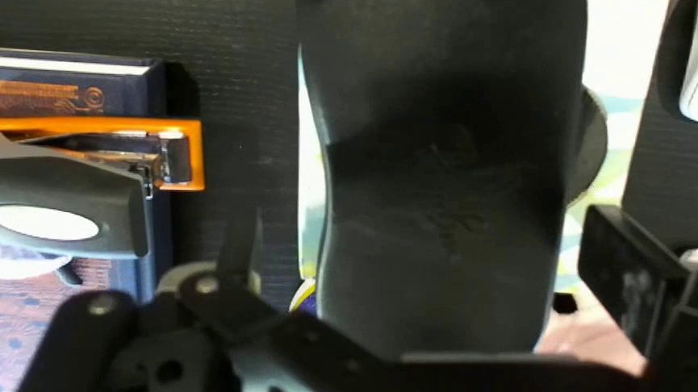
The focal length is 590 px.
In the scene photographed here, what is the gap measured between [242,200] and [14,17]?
0.158 m

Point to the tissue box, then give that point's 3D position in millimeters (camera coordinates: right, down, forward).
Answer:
[624,39], at (83, -48, 182)

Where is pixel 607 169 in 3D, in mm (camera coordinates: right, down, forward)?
(86, -9, 204)

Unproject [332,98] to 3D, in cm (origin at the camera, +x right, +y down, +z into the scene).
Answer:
(-0.4, -2.5, 15.3)

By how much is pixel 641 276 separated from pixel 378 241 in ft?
0.217

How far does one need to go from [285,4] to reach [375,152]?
0.170 m

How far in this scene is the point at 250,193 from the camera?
347mm

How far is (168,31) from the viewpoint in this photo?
30.6 cm

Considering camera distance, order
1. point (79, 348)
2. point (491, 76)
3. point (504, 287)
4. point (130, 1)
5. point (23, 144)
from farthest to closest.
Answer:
point (130, 1), point (23, 144), point (504, 287), point (491, 76), point (79, 348)

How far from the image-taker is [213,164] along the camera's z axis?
0.339 meters

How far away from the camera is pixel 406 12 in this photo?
14.2 cm

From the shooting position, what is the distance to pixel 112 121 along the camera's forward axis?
0.856 ft

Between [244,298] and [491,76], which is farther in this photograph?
[491,76]

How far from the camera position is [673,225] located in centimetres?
35.9

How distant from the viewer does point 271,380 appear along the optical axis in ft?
0.298

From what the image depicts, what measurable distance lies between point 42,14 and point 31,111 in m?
0.065

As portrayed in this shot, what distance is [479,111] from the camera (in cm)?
15.3

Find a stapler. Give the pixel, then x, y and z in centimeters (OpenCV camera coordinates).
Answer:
[36, 193], at (-11.3, -0.1, 20.8)

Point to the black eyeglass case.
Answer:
[439,119]

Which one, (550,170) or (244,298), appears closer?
(244,298)
